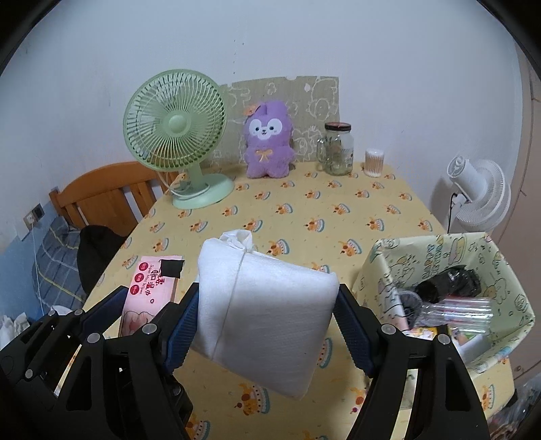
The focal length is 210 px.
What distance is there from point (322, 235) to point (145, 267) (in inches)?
11.28

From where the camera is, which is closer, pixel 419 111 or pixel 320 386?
pixel 320 386

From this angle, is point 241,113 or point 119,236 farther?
point 119,236

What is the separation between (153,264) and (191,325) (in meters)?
0.078

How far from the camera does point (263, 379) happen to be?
8.9 centimetres

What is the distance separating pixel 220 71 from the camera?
0.468 metres

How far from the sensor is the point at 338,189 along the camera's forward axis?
48.0 cm

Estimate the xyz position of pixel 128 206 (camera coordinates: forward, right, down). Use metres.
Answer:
(0.767, -0.622, -0.117)

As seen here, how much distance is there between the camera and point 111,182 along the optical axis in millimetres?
671

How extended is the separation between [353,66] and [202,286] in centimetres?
67.7

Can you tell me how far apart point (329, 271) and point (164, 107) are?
0.410 meters

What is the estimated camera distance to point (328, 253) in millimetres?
320

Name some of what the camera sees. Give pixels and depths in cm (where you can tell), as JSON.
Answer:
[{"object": "patterned storage box", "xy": [507, 277]}, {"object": "wooden headboard", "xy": [101, 193], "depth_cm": 70.1}, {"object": "pink wipes", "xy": [148, 284], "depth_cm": 13.2}, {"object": "white fan", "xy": [479, 193]}, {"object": "white soft pack", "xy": [266, 311], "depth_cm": 9.6}, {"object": "purple plush toy", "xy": [268, 142], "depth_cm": 51.3}]

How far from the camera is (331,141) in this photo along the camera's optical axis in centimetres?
49.0

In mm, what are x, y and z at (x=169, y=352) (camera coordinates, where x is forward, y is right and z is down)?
(64, -39, 46)

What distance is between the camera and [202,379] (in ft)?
0.606

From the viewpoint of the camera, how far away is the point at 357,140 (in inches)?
22.89

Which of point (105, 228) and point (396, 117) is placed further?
point (105, 228)
